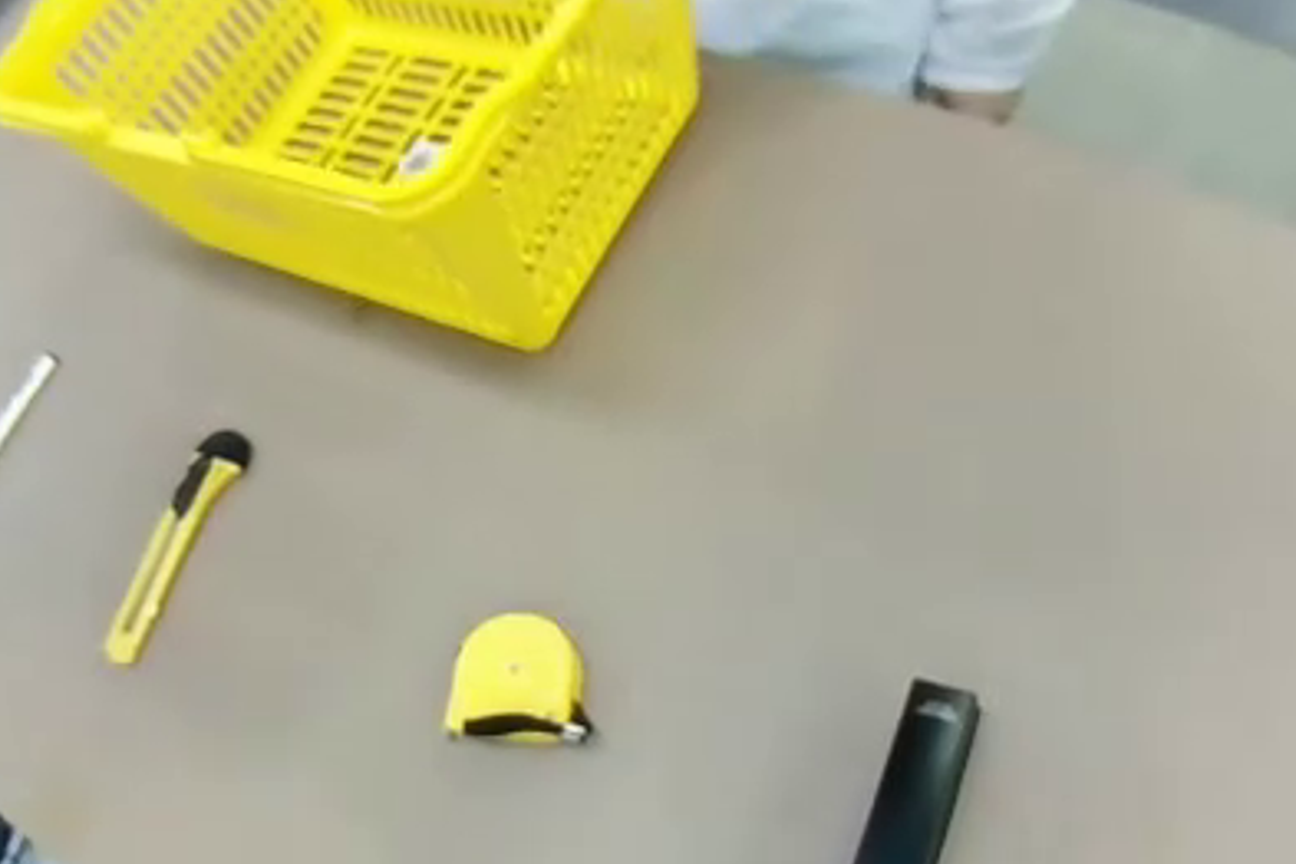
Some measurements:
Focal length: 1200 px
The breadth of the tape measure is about 63 millimeters.
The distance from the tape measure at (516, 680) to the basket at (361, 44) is 475 millimeters.
